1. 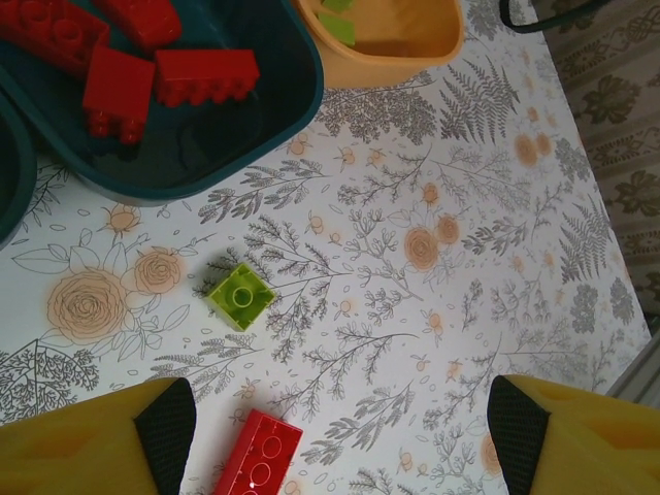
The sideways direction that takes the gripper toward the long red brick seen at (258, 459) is left.
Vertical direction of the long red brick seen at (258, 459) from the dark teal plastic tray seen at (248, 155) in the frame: down
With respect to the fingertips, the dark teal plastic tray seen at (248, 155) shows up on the left side of the frame.
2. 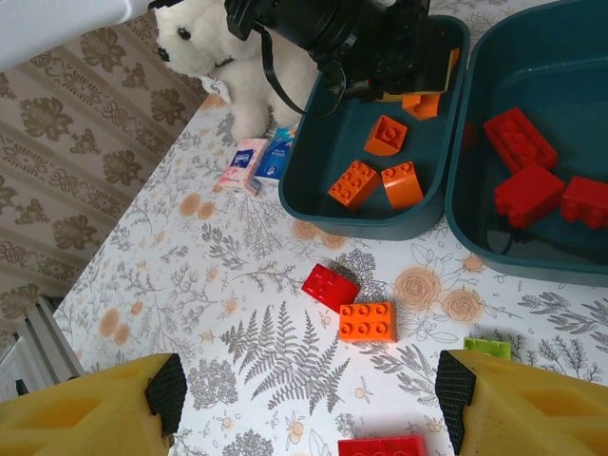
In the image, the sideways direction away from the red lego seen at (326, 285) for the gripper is left.
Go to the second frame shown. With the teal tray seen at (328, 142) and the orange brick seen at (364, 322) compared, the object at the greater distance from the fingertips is the teal tray.
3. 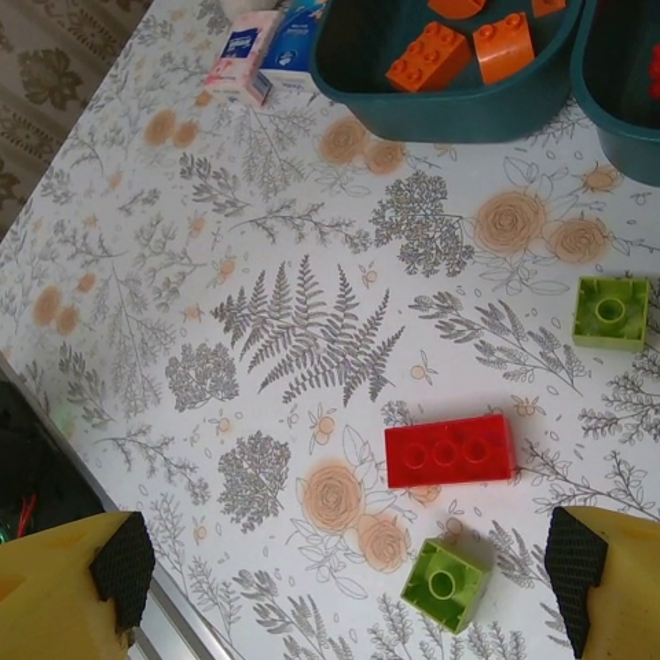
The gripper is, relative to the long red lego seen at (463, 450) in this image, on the left.
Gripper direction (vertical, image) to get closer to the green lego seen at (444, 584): down.
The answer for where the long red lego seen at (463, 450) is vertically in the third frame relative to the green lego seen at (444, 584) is up.
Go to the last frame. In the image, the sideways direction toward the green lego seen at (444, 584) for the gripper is right.
